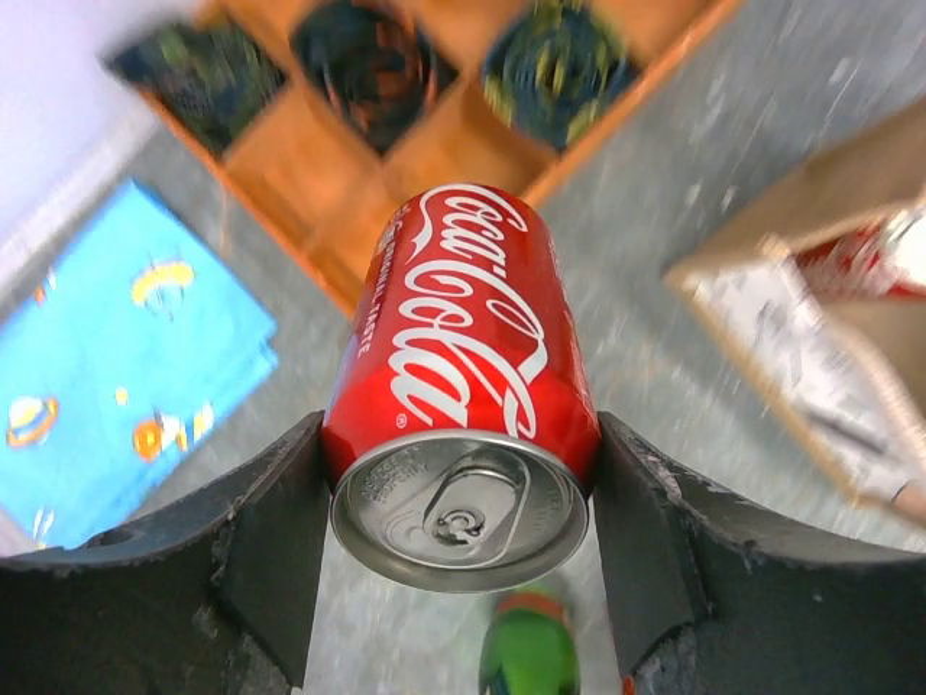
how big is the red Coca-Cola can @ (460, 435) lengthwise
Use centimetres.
11.4 centimeters
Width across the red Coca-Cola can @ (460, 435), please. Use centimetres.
5.7 centimeters
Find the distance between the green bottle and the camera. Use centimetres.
36.2 centimeters
